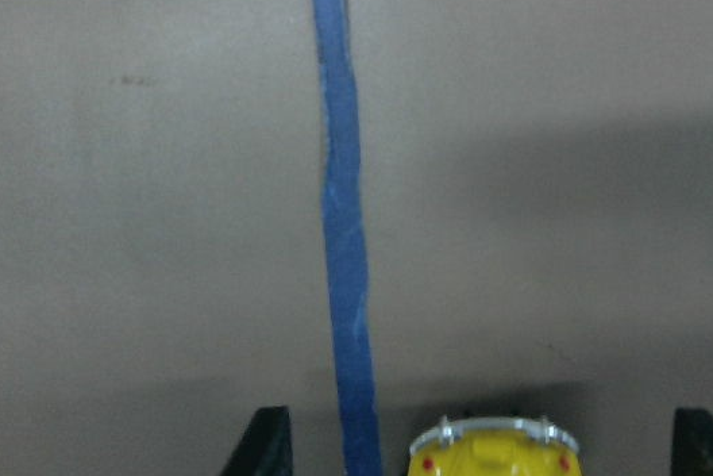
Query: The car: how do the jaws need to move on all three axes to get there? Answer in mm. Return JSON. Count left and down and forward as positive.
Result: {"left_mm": 1, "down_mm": 6, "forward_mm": -10}
